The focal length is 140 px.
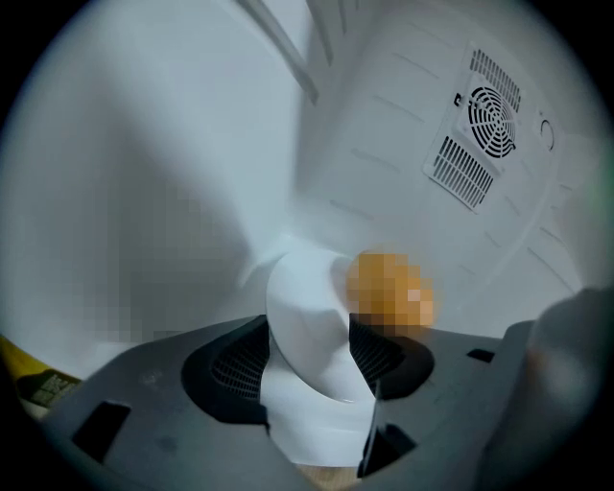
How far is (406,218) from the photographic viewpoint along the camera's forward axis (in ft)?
0.45

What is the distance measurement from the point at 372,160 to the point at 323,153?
4.6cm

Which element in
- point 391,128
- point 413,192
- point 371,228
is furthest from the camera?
point 371,228

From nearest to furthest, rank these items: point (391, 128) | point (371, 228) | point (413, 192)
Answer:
1. point (391, 128)
2. point (413, 192)
3. point (371, 228)

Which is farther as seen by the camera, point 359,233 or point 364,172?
point 359,233

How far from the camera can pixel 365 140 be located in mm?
111

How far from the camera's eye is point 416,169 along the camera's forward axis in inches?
4.34

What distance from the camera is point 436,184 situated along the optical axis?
110 millimetres

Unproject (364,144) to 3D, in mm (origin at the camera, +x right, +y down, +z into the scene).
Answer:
(50, -92, 113)

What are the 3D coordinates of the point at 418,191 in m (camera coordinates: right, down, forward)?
(0.109, -0.053, 0.120)

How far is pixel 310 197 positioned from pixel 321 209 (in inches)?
0.73

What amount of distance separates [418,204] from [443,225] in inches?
1.68

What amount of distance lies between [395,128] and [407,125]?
1.2 centimetres

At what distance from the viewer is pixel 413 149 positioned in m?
0.10

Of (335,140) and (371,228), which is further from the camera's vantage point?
(371,228)

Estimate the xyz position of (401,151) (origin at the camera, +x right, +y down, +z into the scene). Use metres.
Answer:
(0.084, -0.085, 0.107)

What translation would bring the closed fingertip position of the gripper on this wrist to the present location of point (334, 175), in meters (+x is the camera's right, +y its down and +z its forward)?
(0.016, -0.121, 0.024)

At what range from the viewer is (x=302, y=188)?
143mm

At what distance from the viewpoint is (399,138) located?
0.10 m

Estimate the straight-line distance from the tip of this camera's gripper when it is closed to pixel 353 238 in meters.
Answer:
0.09

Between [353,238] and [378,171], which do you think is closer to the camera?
[378,171]

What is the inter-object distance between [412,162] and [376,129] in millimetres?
45

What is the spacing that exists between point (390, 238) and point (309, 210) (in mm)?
98

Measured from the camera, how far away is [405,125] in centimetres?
9.3

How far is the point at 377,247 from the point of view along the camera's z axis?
163 millimetres
